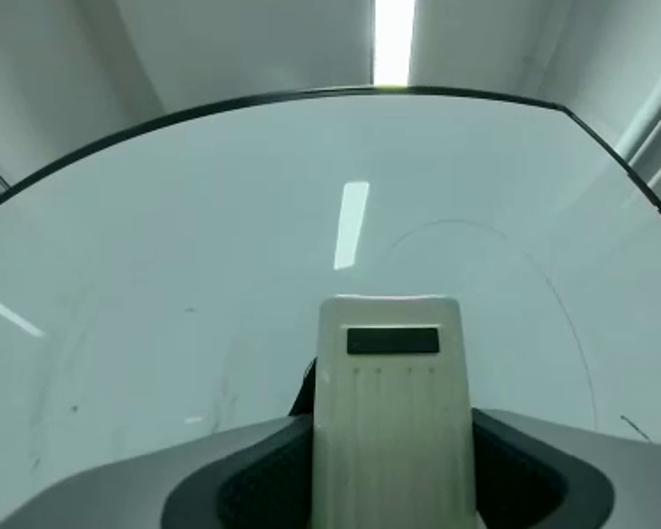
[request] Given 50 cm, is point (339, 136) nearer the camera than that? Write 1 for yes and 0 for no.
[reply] 1
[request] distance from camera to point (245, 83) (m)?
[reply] 1.530 m
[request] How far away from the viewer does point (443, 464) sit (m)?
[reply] 0.077 m
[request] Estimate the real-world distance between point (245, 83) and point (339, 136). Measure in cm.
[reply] 176.8 cm
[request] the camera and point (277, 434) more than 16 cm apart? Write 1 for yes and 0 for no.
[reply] 0
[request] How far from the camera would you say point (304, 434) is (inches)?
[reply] 3.4 in
